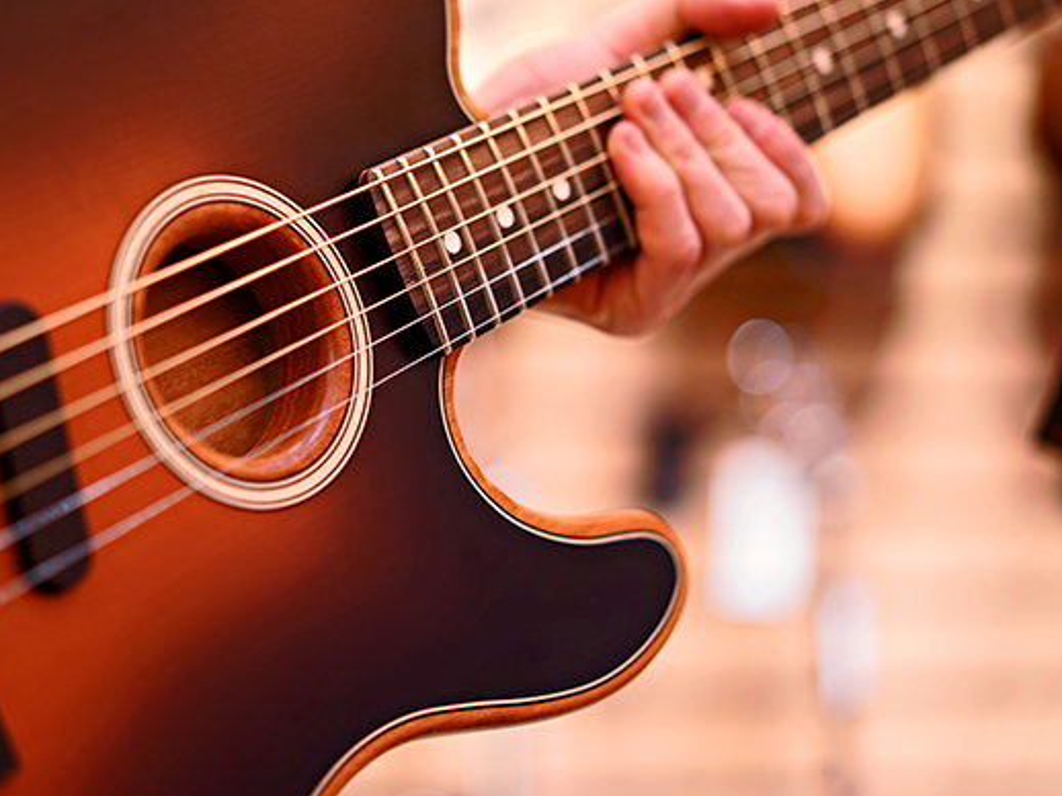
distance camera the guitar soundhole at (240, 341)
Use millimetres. 441 millimetres or so.
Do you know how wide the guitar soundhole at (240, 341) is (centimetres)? That'd be about 11.2 centimetres.
